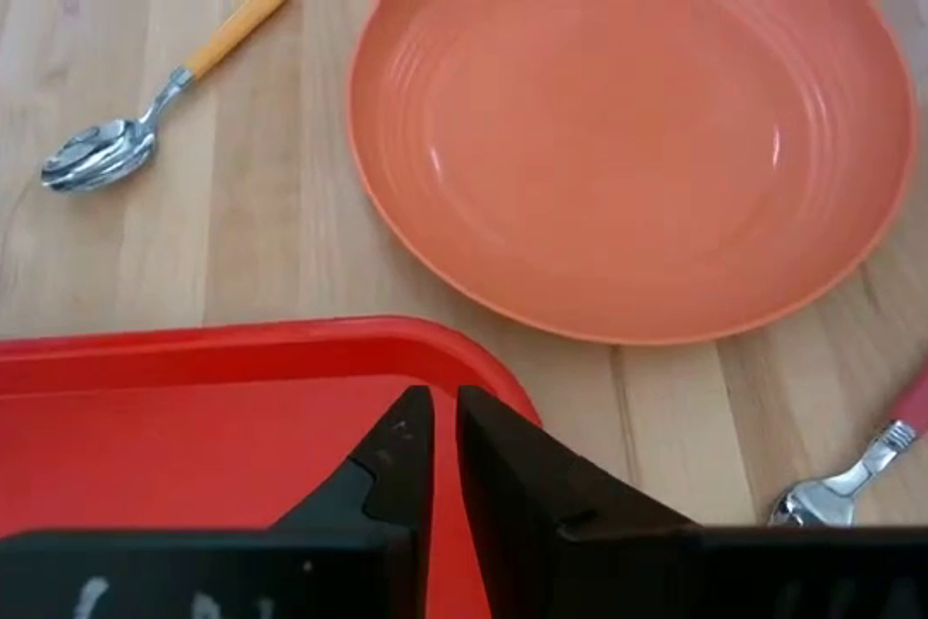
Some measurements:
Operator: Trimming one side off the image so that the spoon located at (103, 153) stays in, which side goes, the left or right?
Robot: Right
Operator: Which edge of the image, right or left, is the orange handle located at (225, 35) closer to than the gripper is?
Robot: Left
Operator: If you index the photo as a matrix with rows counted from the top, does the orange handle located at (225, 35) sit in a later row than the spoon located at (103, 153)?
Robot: No
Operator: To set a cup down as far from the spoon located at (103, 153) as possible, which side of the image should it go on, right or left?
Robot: Right
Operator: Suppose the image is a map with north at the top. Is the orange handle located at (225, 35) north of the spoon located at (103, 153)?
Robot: Yes
